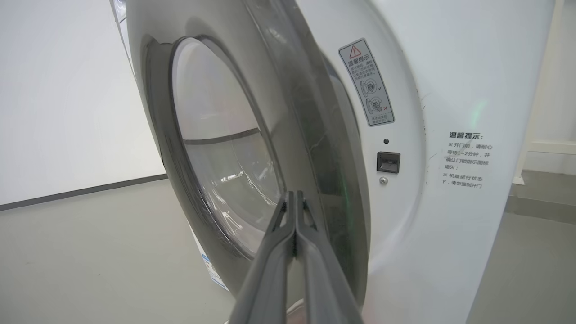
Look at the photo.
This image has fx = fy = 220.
The spot at pixel column 453, row 231 has a depth from the camera of 21.0 cm.
The camera sees the spot at pixel column 101, row 229 at a depth of 115.3 cm.
When the spot at pixel column 444, row 40 and the spot at pixel column 464, row 195 are compared by camera distance, the farther is the spot at pixel column 464, row 195.
